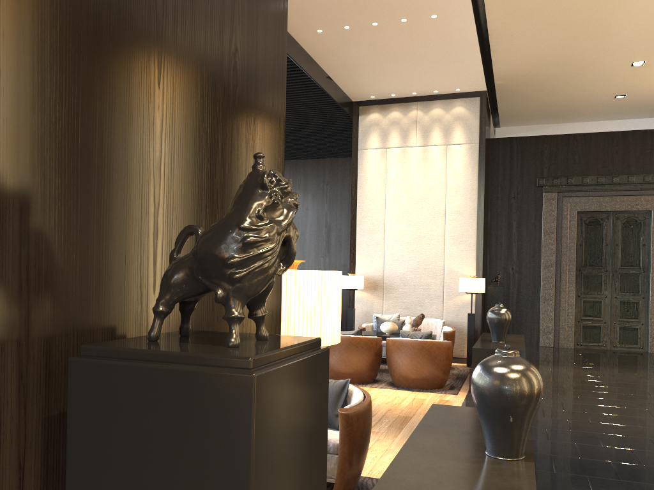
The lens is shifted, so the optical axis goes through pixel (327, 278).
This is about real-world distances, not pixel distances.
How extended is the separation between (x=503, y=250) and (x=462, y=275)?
10.2 feet

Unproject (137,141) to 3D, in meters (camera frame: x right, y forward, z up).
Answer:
(-0.28, 0.84, 0.20)

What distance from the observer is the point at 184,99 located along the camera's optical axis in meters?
0.96

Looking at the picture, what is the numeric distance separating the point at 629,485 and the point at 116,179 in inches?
153

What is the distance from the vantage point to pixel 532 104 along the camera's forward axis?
993 cm

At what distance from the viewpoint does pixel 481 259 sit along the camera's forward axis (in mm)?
8616

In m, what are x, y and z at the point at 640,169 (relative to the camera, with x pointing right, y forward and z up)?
(5.89, 10.61, 2.05)

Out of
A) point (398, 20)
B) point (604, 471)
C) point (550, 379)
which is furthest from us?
point (550, 379)

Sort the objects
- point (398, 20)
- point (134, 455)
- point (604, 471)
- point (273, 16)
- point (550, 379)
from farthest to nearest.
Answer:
point (550, 379), point (398, 20), point (604, 471), point (273, 16), point (134, 455)

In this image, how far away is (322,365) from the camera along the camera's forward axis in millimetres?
771

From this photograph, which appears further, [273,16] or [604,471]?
[604,471]

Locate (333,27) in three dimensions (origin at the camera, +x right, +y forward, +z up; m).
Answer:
(0.08, 6.54, 2.90)

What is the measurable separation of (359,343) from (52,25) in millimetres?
6164

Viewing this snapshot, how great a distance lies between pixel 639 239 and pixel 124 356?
468 inches

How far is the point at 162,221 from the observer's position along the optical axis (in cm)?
90

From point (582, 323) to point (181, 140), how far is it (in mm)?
11456

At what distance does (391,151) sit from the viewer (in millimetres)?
9090

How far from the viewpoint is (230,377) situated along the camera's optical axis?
584 mm

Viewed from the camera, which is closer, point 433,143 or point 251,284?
point 251,284

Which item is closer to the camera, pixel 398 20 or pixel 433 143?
pixel 398 20

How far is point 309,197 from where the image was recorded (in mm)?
12761

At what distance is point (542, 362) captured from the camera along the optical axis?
29.6 feet

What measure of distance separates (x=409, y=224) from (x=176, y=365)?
857 cm
